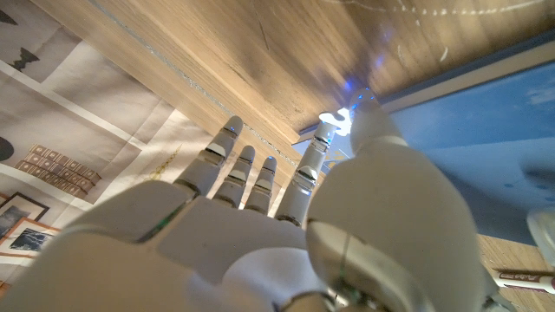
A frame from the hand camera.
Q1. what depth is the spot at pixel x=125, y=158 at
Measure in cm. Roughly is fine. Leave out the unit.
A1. 47

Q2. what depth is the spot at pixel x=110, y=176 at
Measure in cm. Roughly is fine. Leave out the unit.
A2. 44

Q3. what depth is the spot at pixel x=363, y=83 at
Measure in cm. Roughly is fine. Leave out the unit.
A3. 14

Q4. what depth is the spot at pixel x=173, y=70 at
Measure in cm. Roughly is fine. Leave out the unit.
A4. 30

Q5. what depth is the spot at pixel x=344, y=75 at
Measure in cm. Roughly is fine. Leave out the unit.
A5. 14

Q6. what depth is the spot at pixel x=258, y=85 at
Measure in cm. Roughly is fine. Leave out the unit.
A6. 21

